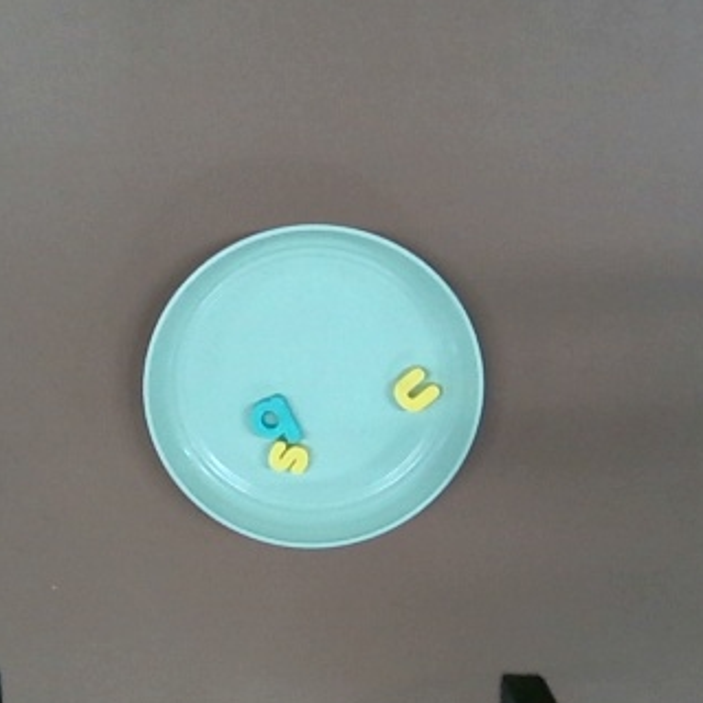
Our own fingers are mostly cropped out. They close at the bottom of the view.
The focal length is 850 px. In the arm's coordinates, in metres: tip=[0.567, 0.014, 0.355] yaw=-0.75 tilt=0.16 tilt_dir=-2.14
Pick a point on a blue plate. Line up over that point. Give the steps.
Blue plate: pixel (313, 315)
Going straight down, the gripper lands at: (272, 322)
Error right in the picture ≈ 0.025 m
Error up in the picture ≈ 0.004 m
Picture right, in the arm's axes = (cos(yaw), sin(yaw)) = (cos(-0.75), sin(-0.75)) = (0.732, -0.682)
Picture up, in the arm's axes = (-sin(yaw), cos(yaw)) = (0.682, 0.732)
Move = error right × picture right + error up × picture up = 0.025 × (0.732, -0.682) + 0.004 × (0.682, 0.732) = (0.021, -0.014) m
Goal = tip + move = (0.567, 0.014) + (0.021, -0.014) = (0.588, 0.000) m
Distance to move = √(0.021² + (-0.014)²) = 0.025 m
Already lined up (within 0.02 m)? 0.025 ≥ 0.02, so no
